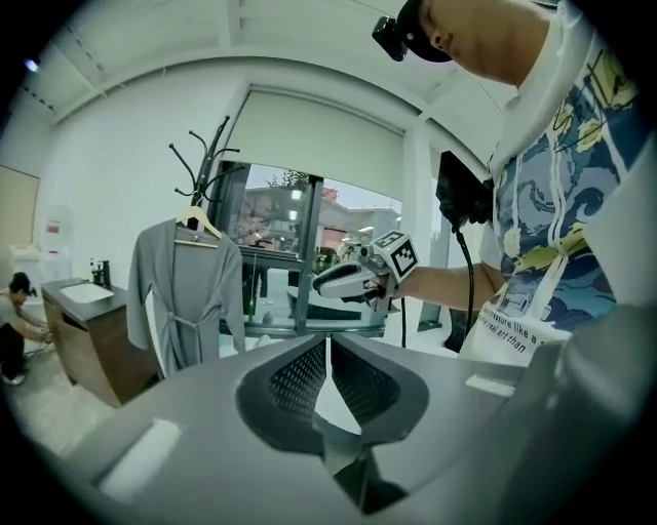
Find the robe. Give the pixel, then the depth in m.
Answer: x=185, y=291, 0.499 m
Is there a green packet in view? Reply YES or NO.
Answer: NO.
How far is the spot at x=387, y=258 from the spot at x=280, y=284, in m? Answer in a sentence.
Answer: Measured in 3D, the distance from the spot at x=387, y=258 to the spot at x=280, y=284 is 1.011 m.
Give the 3D distance separating the spot at x=312, y=252 and the spot at x=228, y=305. Use m. Answer in a sentence.
Answer: The direct distance between the spot at x=312, y=252 and the spot at x=228, y=305 works out to 0.664 m.
